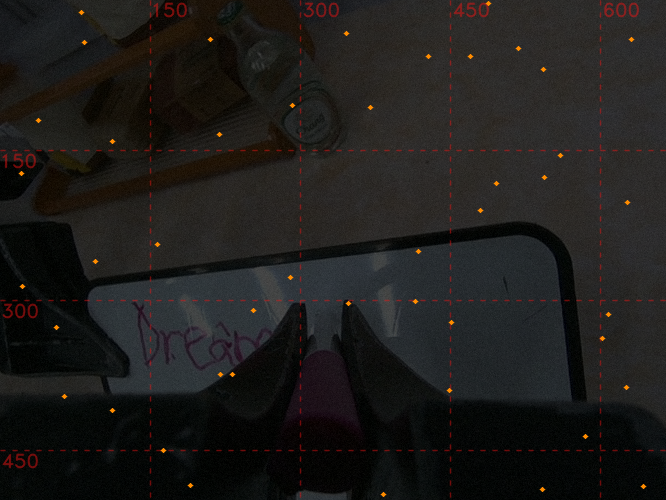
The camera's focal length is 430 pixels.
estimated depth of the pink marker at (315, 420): 3 in.
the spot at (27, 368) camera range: 11 in.
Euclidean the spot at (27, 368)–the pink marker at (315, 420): 12 in.
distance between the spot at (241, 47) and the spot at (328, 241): 7 in.
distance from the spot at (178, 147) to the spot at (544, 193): 19 in.
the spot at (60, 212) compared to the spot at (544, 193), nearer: The spot at (544, 193).
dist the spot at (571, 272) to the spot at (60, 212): 31 in.
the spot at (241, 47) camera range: 15 in.
